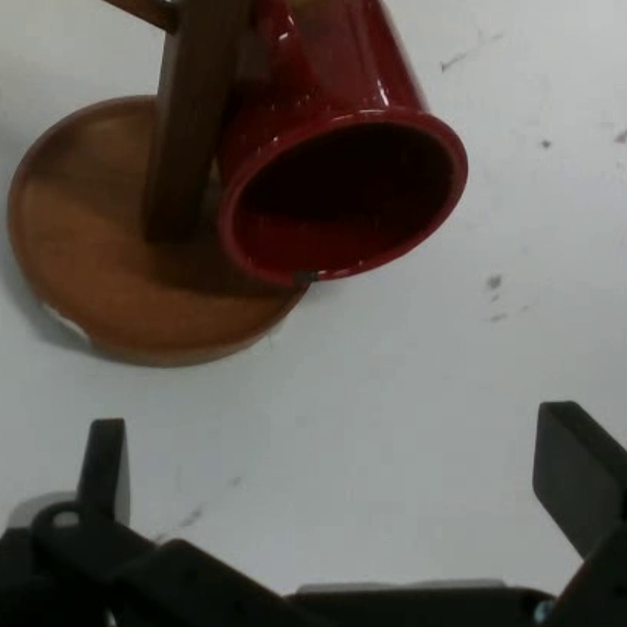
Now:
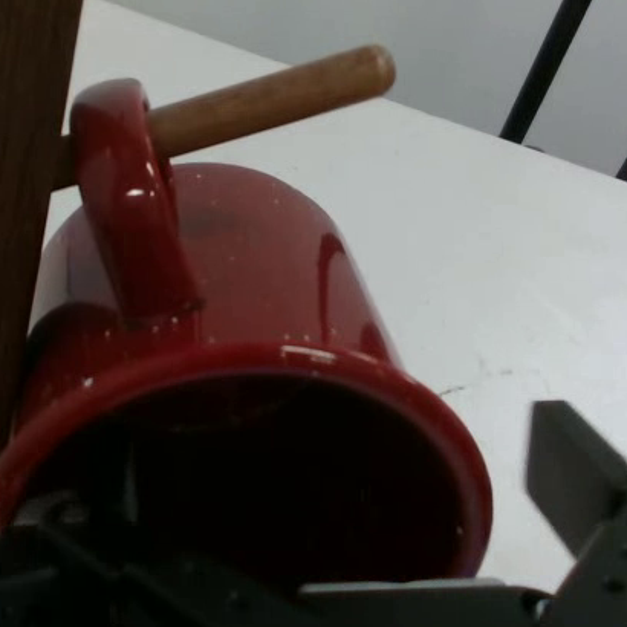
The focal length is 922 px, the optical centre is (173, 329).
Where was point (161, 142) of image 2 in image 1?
[290, 6]
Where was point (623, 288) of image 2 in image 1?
out of view
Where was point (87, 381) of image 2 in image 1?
[269, 138]
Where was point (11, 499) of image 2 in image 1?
[234, 195]
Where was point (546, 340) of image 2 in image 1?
[529, 4]
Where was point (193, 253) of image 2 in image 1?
[306, 54]
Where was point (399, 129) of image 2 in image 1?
out of view
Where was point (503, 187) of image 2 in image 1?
out of view
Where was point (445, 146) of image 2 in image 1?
out of view
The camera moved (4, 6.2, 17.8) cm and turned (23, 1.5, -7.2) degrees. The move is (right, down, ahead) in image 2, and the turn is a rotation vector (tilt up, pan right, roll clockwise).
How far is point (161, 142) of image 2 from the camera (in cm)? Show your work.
Same point in image 1: (290, 6)
Lens distortion: small
Without the rotation = (290, 6) rotated by (-23, -1.5, 7.2) degrees = (275, 403)
Shift in y = 403 - 142 = 261 px
Pixels from centre = 403 - 329 = 74 px
Depth = (focal length * move down - pixels from centre * move ahead) / shift = (922 * 6.2 - 74 * 17.8) / 261 = (5716.4 - 1317.2) / 261 = 4399.2 / 261 = 16.9 cm
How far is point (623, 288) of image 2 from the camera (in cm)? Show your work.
Same point in image 1: out of view, so can't triangulate
Estimated depth ~ 47.7 cm
